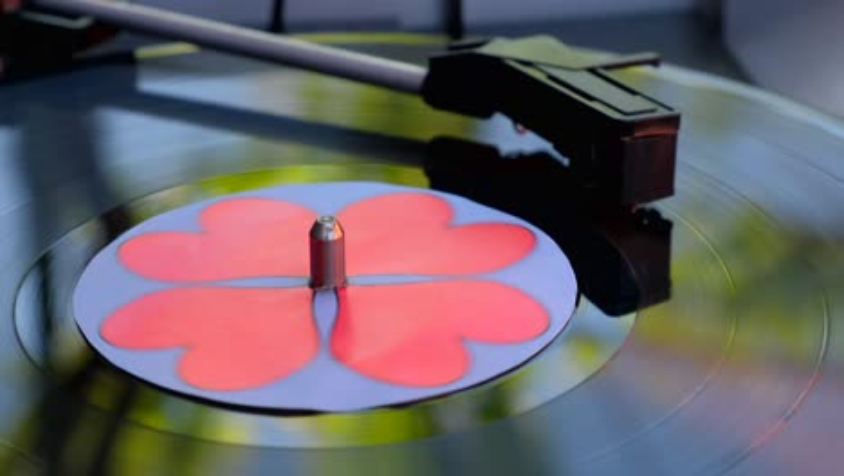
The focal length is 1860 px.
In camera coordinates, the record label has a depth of 0.353 m.
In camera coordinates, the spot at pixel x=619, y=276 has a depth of 0.378 m.
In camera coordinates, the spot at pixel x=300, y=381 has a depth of 0.337 m.
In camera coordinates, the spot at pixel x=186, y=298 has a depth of 0.373 m.
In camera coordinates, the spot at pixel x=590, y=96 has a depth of 0.411 m.
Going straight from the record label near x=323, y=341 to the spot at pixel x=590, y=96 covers 0.095 m.
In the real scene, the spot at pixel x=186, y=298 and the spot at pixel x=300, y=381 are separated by 0.046 m, point to point.
